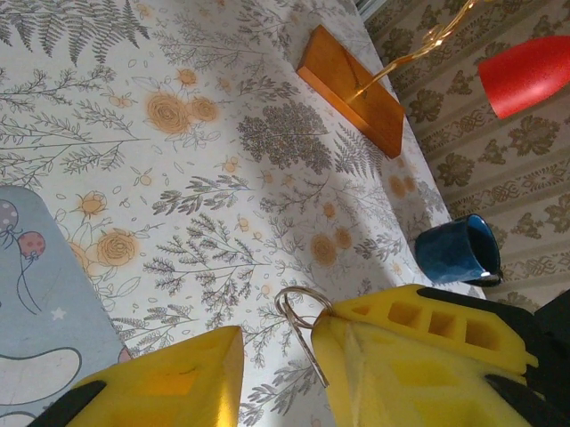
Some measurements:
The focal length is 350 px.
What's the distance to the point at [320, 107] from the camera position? Approximately 49.5 centimeters.
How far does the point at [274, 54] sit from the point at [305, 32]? Approximately 10.5 centimeters.
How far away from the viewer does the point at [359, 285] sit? Approximately 42.0 centimeters.
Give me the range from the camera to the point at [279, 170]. Approximately 40.2 centimeters.
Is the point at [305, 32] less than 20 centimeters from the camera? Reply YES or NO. NO.
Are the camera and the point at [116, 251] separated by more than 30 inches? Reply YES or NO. NO.
